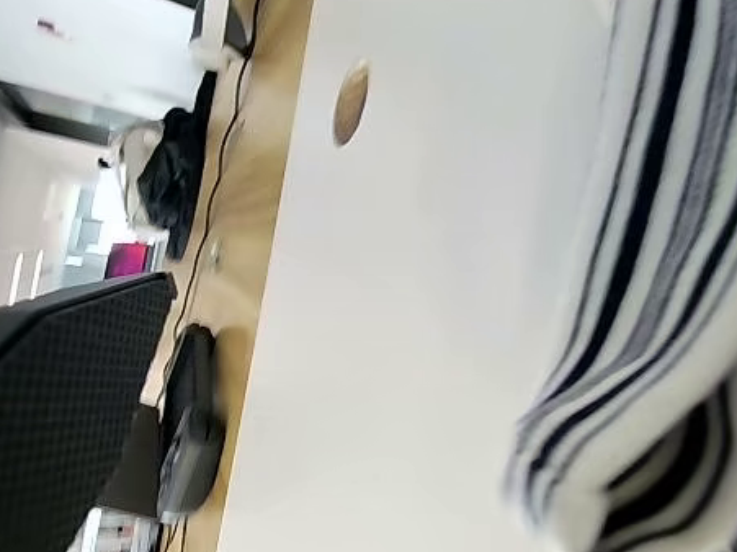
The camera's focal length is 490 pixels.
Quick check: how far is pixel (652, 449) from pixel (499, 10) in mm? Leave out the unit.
154
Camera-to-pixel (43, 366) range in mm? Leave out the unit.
66
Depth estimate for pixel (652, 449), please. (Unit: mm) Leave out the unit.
63
